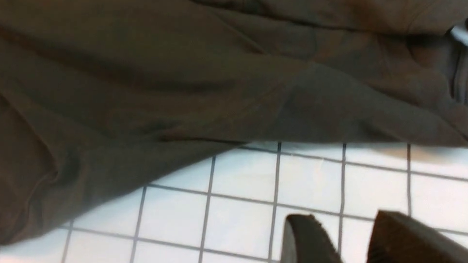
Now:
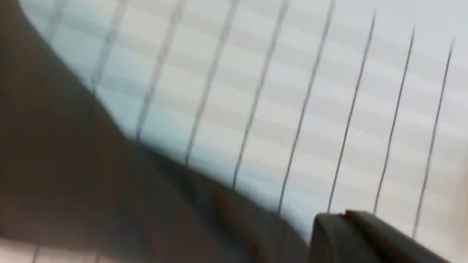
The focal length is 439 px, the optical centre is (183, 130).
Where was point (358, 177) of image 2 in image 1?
out of view
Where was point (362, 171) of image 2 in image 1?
out of view
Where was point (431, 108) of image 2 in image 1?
out of view
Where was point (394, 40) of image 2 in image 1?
out of view
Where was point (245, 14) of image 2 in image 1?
out of view
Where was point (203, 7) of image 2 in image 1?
out of view
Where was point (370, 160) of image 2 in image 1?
out of view
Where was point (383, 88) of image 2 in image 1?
out of view
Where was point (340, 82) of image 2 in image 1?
out of view
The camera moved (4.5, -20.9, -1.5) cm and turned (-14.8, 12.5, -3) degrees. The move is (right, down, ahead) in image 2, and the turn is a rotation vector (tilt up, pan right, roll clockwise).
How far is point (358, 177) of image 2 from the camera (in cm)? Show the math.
Match in image 1: out of view, so can't triangulate
Estimated depth ≈ 38.2 cm
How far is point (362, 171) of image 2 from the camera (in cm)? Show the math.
Match in image 1: out of view, so can't triangulate
Estimated depth ≈ 38.3 cm
